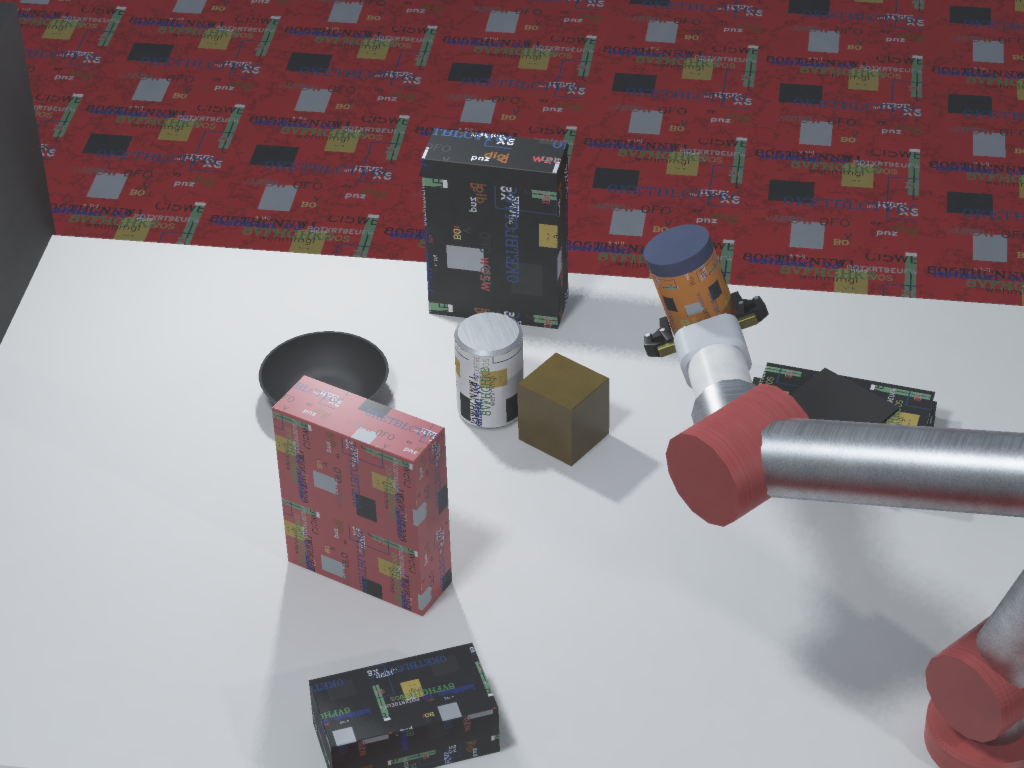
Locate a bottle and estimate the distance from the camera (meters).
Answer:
(688, 276), 2.326 meters

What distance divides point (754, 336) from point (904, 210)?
150.2cm

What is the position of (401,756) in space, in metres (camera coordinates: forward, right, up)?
(2.300, -0.103, -0.348)

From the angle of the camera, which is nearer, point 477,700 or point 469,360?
point 477,700

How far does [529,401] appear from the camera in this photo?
2.629 metres

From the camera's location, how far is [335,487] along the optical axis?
7.957ft

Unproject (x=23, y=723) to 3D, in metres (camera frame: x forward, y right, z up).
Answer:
(2.376, -0.472, -0.328)

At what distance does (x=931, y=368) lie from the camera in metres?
2.758

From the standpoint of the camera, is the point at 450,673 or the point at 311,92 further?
the point at 311,92

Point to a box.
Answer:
(563, 408)

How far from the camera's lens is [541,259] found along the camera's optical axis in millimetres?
2762

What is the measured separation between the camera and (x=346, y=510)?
2.438 metres

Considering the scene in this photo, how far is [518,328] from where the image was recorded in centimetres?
265.0

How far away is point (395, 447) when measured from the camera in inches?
92.74

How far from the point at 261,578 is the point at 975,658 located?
0.740 m

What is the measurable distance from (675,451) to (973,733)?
39.7 cm

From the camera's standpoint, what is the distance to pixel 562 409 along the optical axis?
260.0 centimetres

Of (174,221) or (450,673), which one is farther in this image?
(174,221)

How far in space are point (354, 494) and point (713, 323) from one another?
1.298 ft
